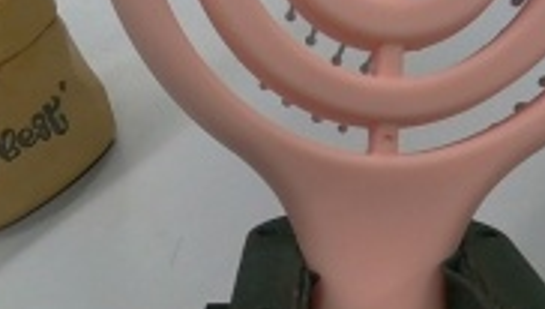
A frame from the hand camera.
### For this image, is the camera closer to the point at (220, 43) or not, when compared with the point at (414, 97)?
No.

### If I'm looking through this camera, how far away is the point at (327, 244) in inches? Use a full sentence.
The point at (327, 244) has a depth from the camera of 3.4in.

### Estimate how far the point at (393, 109) lies from the point at (516, 37) in the physical scene. Give it in inches. Use a full sentence.
As the crow flies, the point at (516, 37) to the point at (393, 109) is 0.6in.

### In this picture, how far from the camera is the point at (279, 241) in inches? Use a full sentence.
From where the picture was taken, the point at (279, 241) is about 3.8in away.

